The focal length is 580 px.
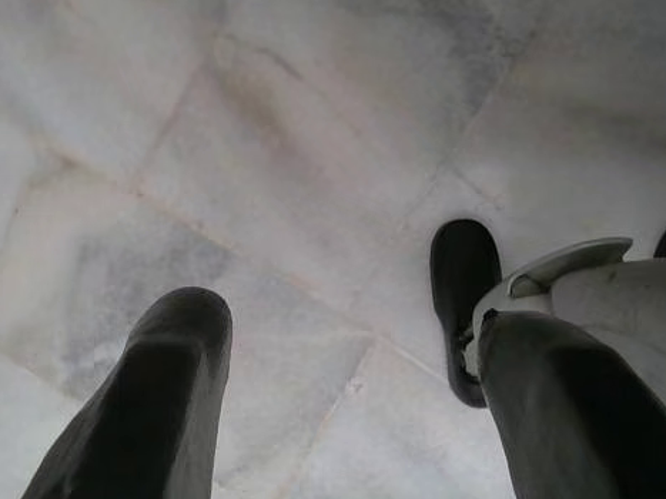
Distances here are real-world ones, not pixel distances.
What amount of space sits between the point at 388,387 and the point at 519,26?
393 mm

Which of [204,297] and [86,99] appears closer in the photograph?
[204,297]

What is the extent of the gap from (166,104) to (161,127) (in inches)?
0.99

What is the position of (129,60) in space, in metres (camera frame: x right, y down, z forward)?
(-0.223, -0.207, 0.629)

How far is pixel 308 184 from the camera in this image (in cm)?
62.1

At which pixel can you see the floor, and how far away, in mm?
(270,104), 619 mm

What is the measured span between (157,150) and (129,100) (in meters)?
0.063

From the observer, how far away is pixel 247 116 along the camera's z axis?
24.48 inches

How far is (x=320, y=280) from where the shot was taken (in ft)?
2.060

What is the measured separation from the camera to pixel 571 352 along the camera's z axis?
79 millimetres

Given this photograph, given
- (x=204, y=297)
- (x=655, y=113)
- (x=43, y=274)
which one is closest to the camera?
(x=204, y=297)

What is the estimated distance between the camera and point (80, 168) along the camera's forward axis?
2.113 ft

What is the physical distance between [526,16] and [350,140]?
211 millimetres

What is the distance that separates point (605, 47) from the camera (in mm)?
582

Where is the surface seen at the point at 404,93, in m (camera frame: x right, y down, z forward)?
(0.072, -0.160, 0.604)

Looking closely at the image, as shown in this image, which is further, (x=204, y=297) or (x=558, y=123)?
(x=558, y=123)

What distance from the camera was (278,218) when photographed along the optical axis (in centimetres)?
62.7

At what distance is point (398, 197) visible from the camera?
613 millimetres
